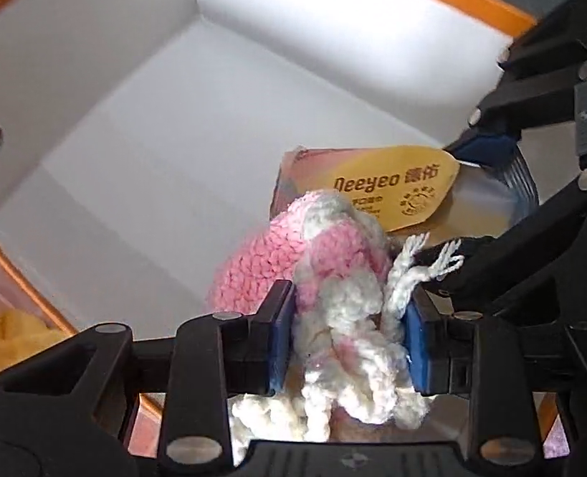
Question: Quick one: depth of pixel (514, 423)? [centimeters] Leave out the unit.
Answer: 6.5

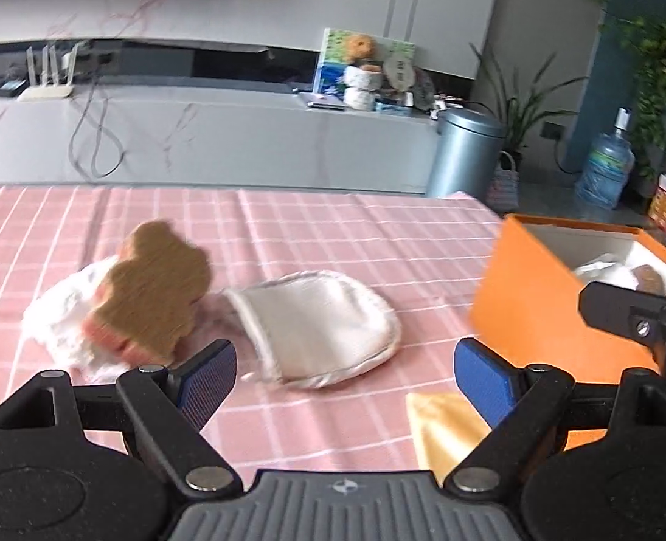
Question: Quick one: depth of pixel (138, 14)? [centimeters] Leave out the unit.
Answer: 132.5

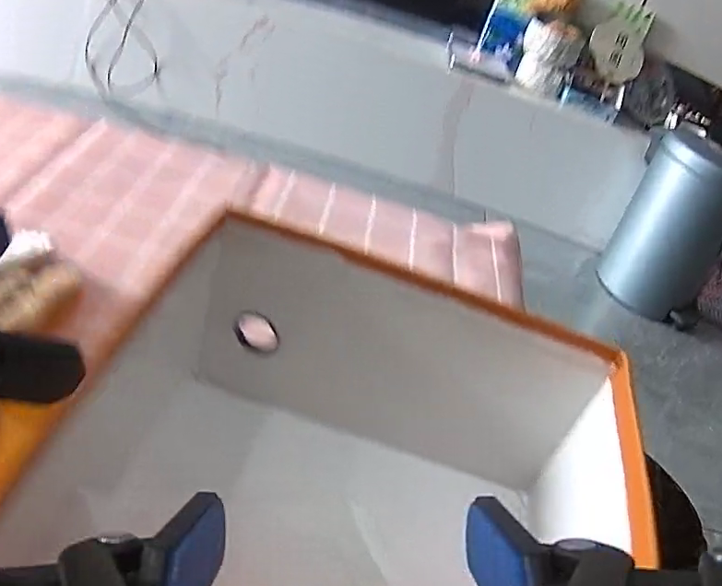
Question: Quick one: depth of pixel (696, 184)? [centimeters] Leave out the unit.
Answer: 128.6

